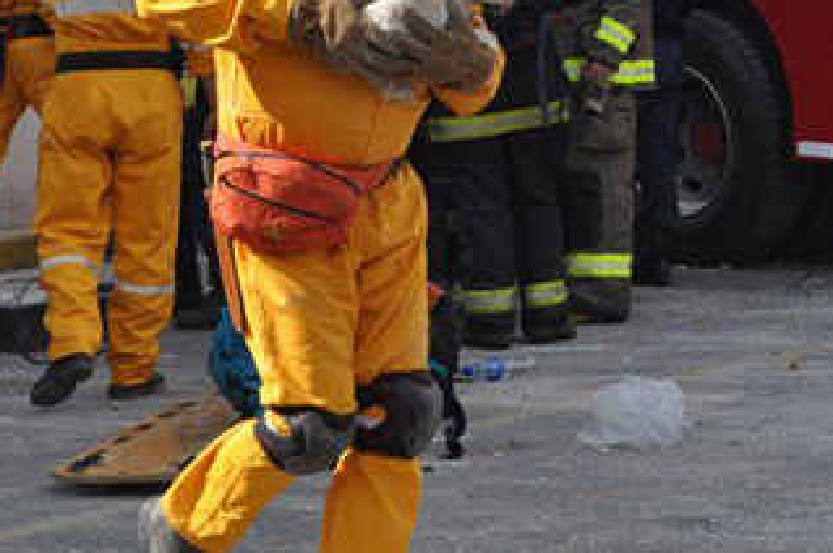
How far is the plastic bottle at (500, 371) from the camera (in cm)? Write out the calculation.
Endpoints: (459, 369), (536, 367)
Actual size ≈ 25.6 cm
Size in pixels = sqrt((536 - 459)^2 + (369 - 367)^2) = 77 px
Focal length ≈ 2710 px
Distance = focal length * actual size / size in pixels = 2710 * 25.6 / 77 = 901.0 cm
